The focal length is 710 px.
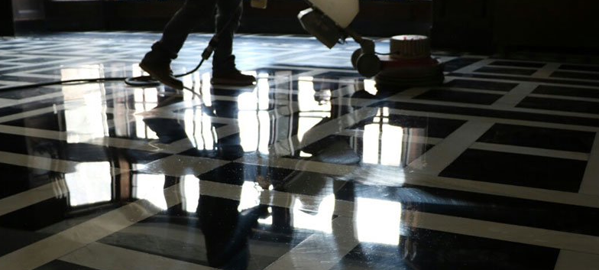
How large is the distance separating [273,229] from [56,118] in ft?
4.47

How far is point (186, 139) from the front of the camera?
2014 millimetres

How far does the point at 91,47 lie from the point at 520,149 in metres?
4.11

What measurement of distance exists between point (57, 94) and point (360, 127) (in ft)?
4.56

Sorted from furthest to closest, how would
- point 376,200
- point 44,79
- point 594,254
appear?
point 44,79
point 376,200
point 594,254

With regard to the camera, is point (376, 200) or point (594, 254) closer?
point (594, 254)

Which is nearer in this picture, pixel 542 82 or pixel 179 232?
pixel 179 232

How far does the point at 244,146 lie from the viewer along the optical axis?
6.33 ft

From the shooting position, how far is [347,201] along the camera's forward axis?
4.64ft

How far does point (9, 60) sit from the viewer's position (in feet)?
14.7

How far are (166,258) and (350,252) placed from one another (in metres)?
0.29

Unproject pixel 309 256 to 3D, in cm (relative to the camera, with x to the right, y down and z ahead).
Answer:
(2, 19, 113)

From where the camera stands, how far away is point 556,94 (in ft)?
9.52

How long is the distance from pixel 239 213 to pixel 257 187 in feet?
0.61

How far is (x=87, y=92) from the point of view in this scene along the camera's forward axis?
2954 mm

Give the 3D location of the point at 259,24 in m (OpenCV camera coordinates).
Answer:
(-0.38, -1.06, 6.86)

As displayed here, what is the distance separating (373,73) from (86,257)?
2071mm

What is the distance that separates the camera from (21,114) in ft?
8.08

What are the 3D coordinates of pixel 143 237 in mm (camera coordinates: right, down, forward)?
(-267, 175, 1224)

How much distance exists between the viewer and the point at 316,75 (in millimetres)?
3532

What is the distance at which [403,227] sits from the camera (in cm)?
127

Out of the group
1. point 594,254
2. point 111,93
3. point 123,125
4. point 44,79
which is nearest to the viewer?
point 594,254
